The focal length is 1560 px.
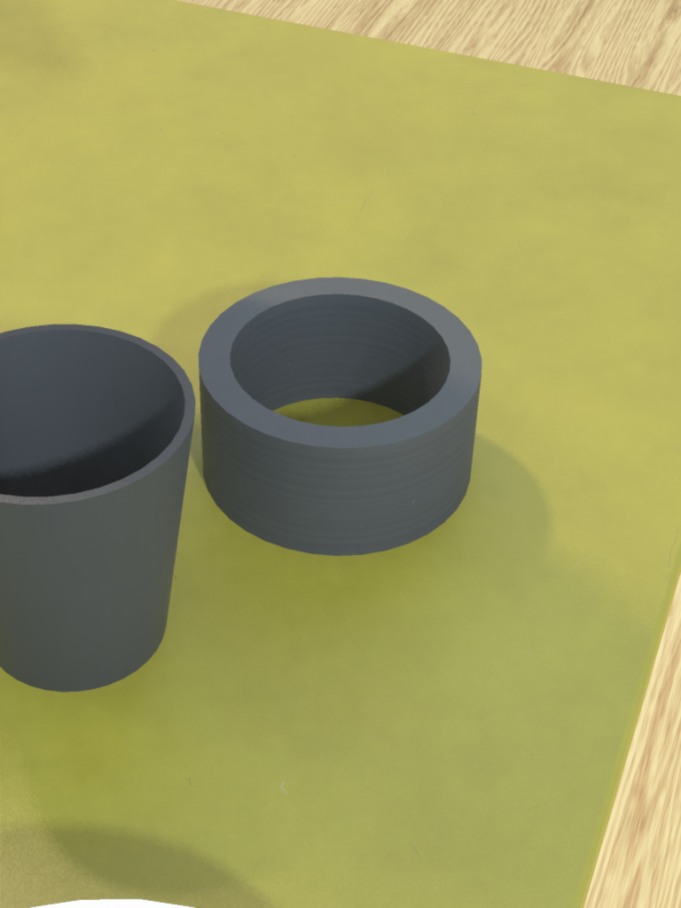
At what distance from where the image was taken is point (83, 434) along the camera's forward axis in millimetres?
495

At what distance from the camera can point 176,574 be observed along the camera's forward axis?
1.714 feet

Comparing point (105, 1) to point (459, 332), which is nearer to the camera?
point (459, 332)

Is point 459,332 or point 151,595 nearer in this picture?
point 151,595

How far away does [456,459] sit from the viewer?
1.742 feet

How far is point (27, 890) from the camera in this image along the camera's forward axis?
16.83 inches

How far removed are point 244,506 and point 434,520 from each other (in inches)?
2.60

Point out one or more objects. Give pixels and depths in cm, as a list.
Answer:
- cup (98, 540): 43.2 cm

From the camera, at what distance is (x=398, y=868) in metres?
0.44

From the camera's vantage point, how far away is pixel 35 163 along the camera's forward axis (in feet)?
2.38

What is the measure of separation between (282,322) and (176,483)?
0.448 feet

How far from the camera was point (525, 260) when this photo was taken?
674 millimetres

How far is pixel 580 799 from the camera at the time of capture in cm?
45.6

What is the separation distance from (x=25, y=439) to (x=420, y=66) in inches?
15.81

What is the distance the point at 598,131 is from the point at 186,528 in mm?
340

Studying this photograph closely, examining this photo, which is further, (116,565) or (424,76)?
(424,76)

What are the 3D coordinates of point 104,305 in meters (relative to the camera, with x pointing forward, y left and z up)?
(0.640, 0.097, 0.061)

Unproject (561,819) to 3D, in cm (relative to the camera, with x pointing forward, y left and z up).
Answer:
(45.0, -6.4, -10.6)
